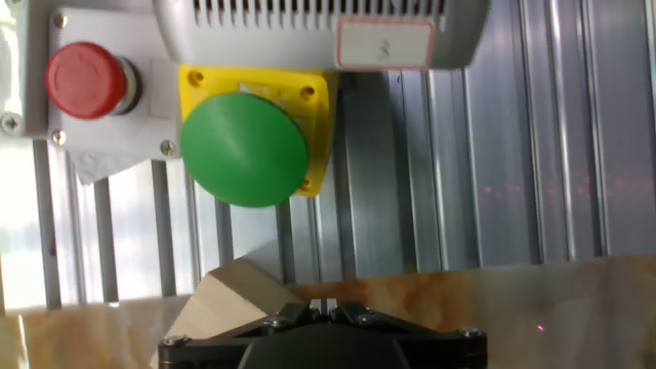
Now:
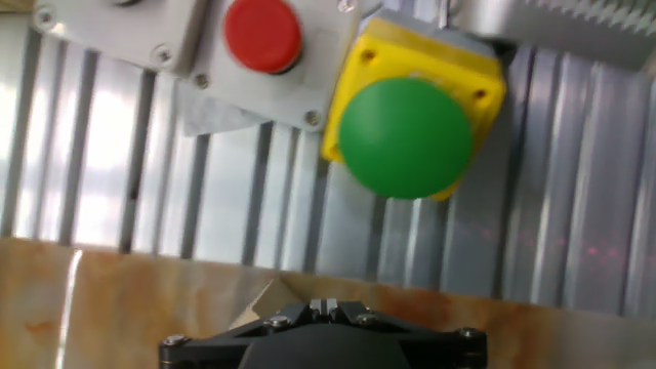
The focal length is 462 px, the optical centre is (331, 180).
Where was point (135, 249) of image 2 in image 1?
[64, 303]
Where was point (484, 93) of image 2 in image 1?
[312, 89]
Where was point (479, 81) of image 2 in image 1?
[301, 79]
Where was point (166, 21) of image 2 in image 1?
[3, 89]
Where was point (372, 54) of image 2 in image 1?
[201, 75]
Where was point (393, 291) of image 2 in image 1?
[312, 288]
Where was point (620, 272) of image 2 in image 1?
[522, 217]
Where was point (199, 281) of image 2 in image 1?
[127, 320]
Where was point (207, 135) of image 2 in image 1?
[105, 179]
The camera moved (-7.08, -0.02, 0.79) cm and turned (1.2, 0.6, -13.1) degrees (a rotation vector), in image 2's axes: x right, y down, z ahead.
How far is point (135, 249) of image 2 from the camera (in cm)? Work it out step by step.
In image 1: (64, 303)
Lens distortion: small
Corrected for the turn = (64, 303) rotated by (-1.2, -0.6, 13.1) degrees = (34, 249)
Shift in x = 34 - 135 = -101 px
Pixels from centre = 34 - 331 = -297 px
Depth = (focal length * move right - pixels from centre * move ahead) / shift = (462 * (-7.08) - (-297) * 0.79) / (-101) = (-3270.96 - (-234.63)) / (-101) = -3036.33 / (-101) = 30.1 cm
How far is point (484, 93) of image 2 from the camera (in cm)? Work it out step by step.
In image 1: (312, 89)
Lens distortion: small
Corrected for the turn = (312, 89) rotated by (-1.2, -0.6, 13.1) degrees = (327, 96)
Shift in x = 327 - 484 = -157 px
Pixels from centre = 327 - 331 = -4 px
Depth = (focal length * move right - pixels from centre * move ahead) / shift = (462 * (-7.08) - (-4) * 0.79) / (-157) = (-3270.96 - (-3.16)) / (-157) = -3267.8 / (-157) = 20.8 cm
